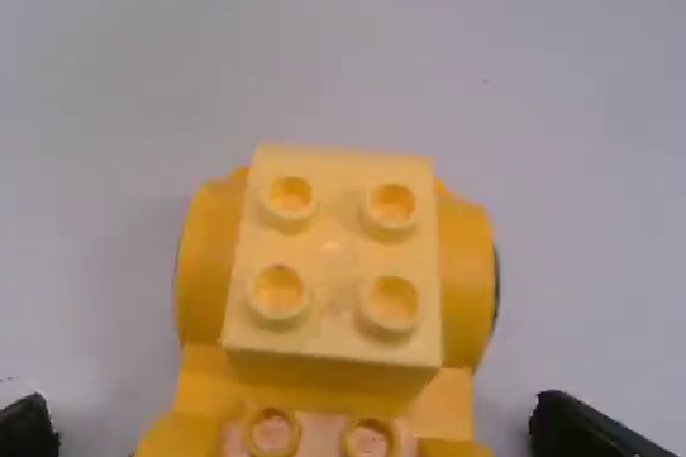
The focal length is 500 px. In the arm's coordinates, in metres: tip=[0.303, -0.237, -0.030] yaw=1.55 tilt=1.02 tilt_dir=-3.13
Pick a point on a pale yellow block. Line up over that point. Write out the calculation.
Pale yellow block: pixel (336, 262)
Going straight down, the gripper lands at: (294, 420)
Error right in the image ≈ 0.009 m
Error up in the image ≈ 0.017 m
Image right, in the arm's axes = (cos(yaw), sin(yaw)) = (cos(1.55), sin(1.55)) = (0.021, 1.000)
Image up, in the arm's axes = (-sin(yaw), cos(yaw)) = (-1.000, 0.021)
Move = error right · image right + error up · image up = 0.009 · (0.021, 1.000) + 0.017 · (-1.000, 0.021) = (-0.017, 0.009) m
Goal = tip + move = (0.303, -0.237) + (-0.017, 0.009) = (0.286, -0.228) m
Distance to move = √((-0.017)² + 0.009²) = 0.019 m
Lined up before moving (within 0.02 m)? 0.019 < 0.02, so yes
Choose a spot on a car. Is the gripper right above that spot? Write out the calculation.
Car: pixel (208, 276)
Going straight down, the gripper lands at: (294, 420)
Error right in the image ≈ -0.013 m
Error up in the image ≈ 0.020 m
Image right, in the arm's axes = (cos(yaw), sin(yaw)) = (cos(1.55), sin(1.55)) = (0.021, 1.000)
Image up, in the arm's axes = (-sin(yaw), cos(yaw)) = (-1.000, 0.021)
Move = error right · image right + error up · image up = -0.013 · (0.021, 1.000) + 0.020 · (-1.000, 0.021) = (-0.020, -0.013) m
Goal = tip + move = (0.303, -0.237) + (-0.020, -0.013) = (0.283, -0.250) m
Distance to move = √((-0.020)² + (-0.013)²) = 0.024 m
Lined up (within 0.02 m)? 0.024 ≥ 0.02, so no
